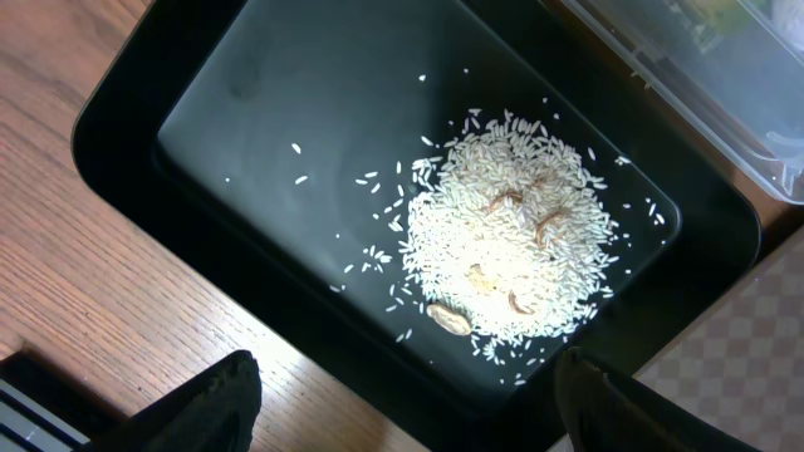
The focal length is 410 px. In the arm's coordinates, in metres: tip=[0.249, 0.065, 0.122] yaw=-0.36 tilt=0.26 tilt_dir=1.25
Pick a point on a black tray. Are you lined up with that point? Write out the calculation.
Black tray: at (308, 82)
Going straight down, the gripper lands at: (406, 243)
Offset right in the image: about -0.051 m
Offset up in the image: about 0.084 m
Image right, in the arm's axes = (cos(yaw), sin(yaw)) = (cos(-0.36), sin(-0.36)) = (0.936, -0.352)
Image up, in the arm's axes = (-sin(yaw), cos(yaw)) = (0.352, 0.936)
Move = offset right * image right + offset up * image up = -0.051 * (0.936, -0.352) + 0.084 * (0.352, 0.936) = (-0.018, 0.097) m
New position = tip + move = (0.249, 0.065) + (-0.018, 0.097) = (0.231, 0.162) m
Length of the move = sqrt((-0.018)^2 + 0.097^2) = 0.099 m
Lined up (within 0.02 m)? 0.099 >= 0.02, so no
